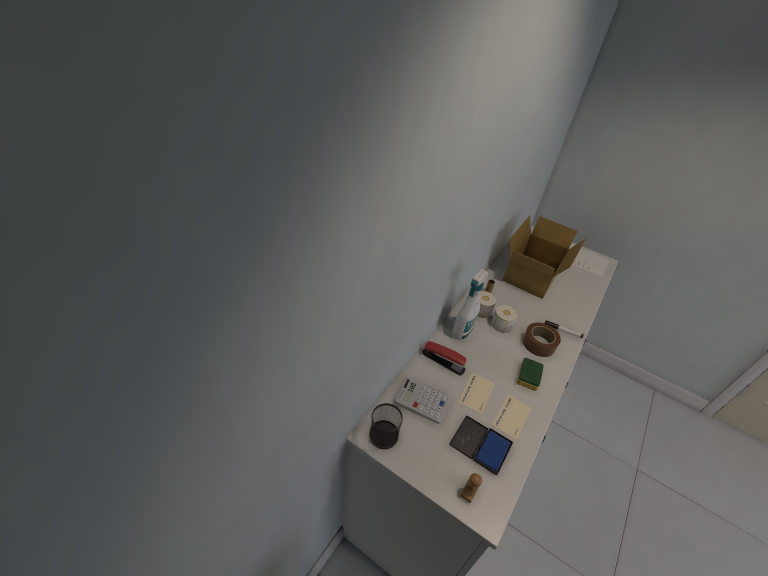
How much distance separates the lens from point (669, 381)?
229.3 centimetres

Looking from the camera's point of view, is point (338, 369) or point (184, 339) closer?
point (184, 339)

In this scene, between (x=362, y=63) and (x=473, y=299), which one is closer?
(x=362, y=63)

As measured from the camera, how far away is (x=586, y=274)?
1.78 m

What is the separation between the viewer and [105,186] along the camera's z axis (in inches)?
12.52

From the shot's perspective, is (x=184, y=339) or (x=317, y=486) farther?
(x=317, y=486)

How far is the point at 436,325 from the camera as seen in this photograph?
57.23 inches

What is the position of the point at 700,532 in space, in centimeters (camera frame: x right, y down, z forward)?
(137.4, 106.2, 181.7)

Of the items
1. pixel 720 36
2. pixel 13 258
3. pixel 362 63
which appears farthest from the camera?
pixel 720 36

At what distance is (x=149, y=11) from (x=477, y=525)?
111.7 cm

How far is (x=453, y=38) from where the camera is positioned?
661 millimetres

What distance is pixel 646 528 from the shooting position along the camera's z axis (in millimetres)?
1809

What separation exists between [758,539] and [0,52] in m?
2.72

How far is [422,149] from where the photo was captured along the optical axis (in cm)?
74.5

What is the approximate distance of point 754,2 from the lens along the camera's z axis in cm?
139.8

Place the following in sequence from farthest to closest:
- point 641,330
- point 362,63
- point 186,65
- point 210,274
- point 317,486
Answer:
1. point 641,330
2. point 317,486
3. point 362,63
4. point 210,274
5. point 186,65

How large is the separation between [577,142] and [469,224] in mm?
1066

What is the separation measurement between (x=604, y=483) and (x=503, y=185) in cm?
150.7

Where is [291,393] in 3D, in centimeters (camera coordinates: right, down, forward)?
(-16.4, 18.7, 74.2)

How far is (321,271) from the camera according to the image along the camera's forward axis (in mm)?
641

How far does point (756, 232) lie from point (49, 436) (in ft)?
7.56

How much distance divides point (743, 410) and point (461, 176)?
87.36 inches

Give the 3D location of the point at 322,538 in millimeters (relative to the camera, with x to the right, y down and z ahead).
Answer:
(-213, 866, 1448)
